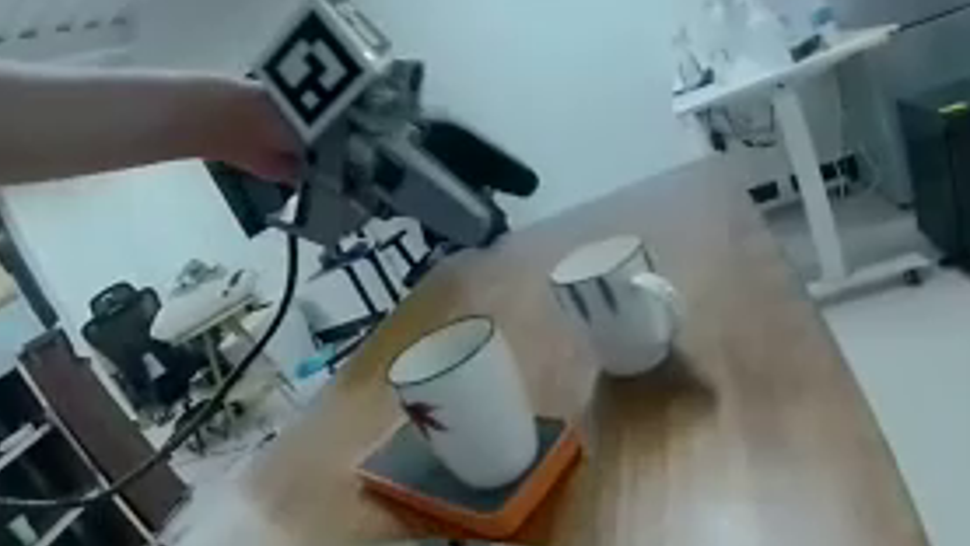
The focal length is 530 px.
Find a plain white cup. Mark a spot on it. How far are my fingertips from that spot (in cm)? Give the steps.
Where the fingertips would meet: at (418, 536), depth ≈ 10.7 cm
Plain white cup: at (614, 295), depth ≈ 35.0 cm
Forward = object depth - fingertip depth = 35.0 - 10.7 = 24.3 cm
Right of the fingertips ≈ 11.7 cm
Down from the fingertips ≈ -4.7 cm
Total distance = √(forward² + right² + down²) = √(24.3² + 11.7² + (-4.7)²) = 27.4 cm
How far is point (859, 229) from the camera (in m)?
1.722
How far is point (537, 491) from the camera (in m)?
0.308
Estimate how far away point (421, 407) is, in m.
0.289
